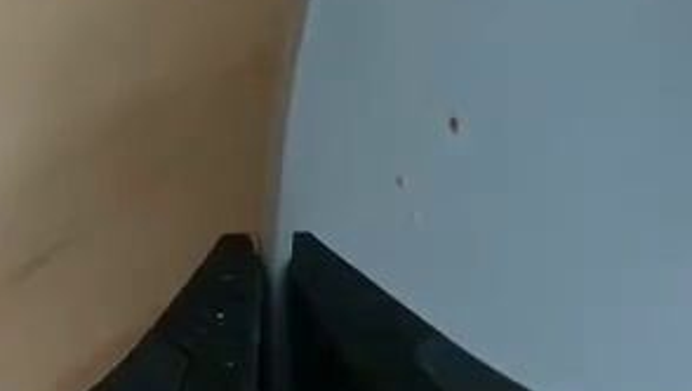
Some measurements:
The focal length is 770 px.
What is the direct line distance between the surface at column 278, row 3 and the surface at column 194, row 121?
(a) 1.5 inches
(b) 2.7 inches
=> a
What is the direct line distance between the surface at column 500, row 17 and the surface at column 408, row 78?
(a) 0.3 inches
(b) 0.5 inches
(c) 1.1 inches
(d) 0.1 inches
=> c
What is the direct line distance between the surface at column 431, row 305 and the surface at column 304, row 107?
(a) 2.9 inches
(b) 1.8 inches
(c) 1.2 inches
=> b
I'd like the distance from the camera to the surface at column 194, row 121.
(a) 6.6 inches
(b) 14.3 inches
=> a
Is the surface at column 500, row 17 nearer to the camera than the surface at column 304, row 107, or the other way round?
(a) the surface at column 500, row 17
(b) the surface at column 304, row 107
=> b
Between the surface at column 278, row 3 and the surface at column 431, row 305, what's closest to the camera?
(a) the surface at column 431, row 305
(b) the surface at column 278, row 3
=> a
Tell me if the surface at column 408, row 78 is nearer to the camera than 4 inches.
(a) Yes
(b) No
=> b
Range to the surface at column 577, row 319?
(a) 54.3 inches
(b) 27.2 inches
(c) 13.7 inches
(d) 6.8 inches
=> d
